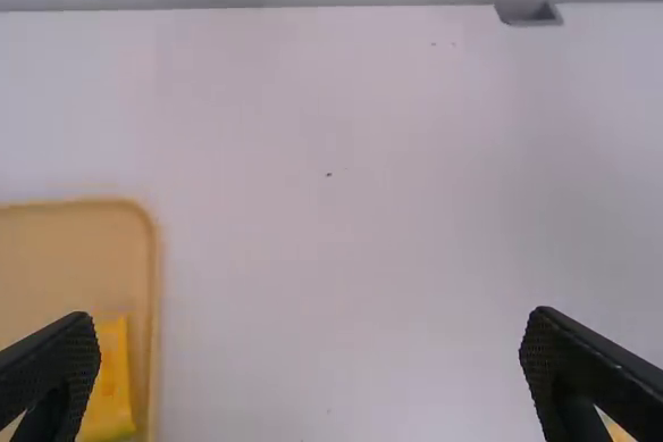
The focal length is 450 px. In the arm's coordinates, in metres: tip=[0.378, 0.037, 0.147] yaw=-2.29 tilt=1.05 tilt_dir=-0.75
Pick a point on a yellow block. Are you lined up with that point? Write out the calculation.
Yellow block: pixel (110, 386)
Where the gripper would land, going straight down: (291, 416)
Gap right in the picture ≈ -0.094 m
Gap up in the picture ≈ 0.010 m
Picture right, in the arm's axes = (cos(yaw), sin(yaw)) = (cos(-2.29), sin(-2.29)) = (-0.659, -0.752)
Picture up, in the arm's axes = (-sin(yaw), cos(yaw)) = (0.752, -0.659)
Move = gap right × picture right + gap up × picture up = -0.094 × (-0.659, -0.752) + 0.010 × (0.752, -0.659) = (0.069, 0.064) m
Goal = tip + move = (0.378, 0.037) + (0.069, 0.064) = (0.447, 0.101) m
Length of the move = √(0.069² + 0.064²) = 0.094 m
Lined up (within 0.02 m)? 0.094 ≥ 0.02, so no
